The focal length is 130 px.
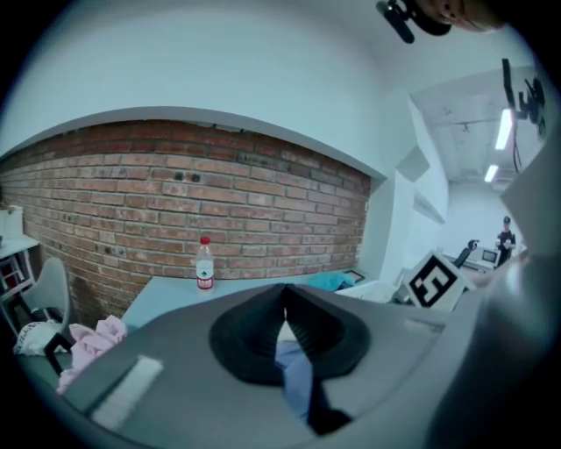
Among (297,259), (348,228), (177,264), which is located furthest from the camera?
(348,228)

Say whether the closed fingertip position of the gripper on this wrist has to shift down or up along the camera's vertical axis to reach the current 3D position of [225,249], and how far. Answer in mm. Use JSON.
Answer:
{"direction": "down", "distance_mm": 81}

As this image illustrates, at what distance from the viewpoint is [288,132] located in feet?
1.554

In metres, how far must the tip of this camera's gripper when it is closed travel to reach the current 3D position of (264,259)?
0.541

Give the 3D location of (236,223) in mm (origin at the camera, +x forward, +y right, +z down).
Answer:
(555, -199, 17)

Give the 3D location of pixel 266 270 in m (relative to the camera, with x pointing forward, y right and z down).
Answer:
(0.633, -0.081, 0.258)

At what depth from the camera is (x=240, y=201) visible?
1.809ft

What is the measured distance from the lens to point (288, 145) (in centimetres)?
59.8

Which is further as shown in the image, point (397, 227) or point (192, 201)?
point (397, 227)

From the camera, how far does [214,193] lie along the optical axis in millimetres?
506

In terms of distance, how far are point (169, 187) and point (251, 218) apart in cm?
37.1

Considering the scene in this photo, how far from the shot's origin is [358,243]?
87.8cm

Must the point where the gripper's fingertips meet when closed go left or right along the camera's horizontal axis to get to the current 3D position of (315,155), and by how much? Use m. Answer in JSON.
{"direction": "right", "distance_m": 0.169}

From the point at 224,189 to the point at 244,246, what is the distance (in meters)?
0.265

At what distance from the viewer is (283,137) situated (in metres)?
0.512

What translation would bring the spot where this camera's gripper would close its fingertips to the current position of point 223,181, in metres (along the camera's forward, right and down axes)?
(0.404, -0.254, -0.209)

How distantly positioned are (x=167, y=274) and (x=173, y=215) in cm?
27.1

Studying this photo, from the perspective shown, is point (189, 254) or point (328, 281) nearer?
point (189, 254)

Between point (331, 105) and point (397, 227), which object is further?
point (397, 227)

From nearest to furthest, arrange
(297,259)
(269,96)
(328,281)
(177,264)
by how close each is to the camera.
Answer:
(269,96)
(177,264)
(328,281)
(297,259)

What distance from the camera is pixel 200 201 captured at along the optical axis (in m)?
0.488

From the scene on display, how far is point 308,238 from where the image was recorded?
0.705 metres

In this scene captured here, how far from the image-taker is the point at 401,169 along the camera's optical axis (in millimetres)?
685

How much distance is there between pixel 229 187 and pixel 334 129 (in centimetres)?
54.9

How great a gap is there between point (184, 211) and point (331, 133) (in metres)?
0.724

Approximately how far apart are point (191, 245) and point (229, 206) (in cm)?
23.4

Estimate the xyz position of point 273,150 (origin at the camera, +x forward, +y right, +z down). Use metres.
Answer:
(0.575, -0.038, -0.322)
